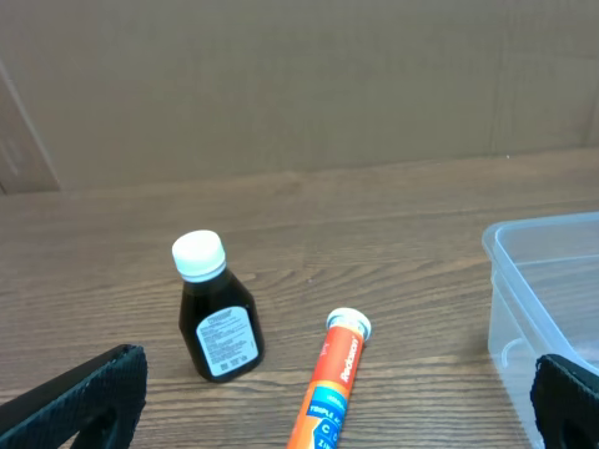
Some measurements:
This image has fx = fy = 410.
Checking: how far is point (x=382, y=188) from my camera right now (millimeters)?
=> 533 millimeters
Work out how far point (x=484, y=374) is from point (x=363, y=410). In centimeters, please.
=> 8.9 centimeters
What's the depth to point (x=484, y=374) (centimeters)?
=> 27.0 centimeters
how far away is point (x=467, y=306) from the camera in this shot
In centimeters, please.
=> 32.9 centimeters
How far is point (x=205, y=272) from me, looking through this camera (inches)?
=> 10.3 inches
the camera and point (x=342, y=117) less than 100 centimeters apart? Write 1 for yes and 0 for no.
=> 1
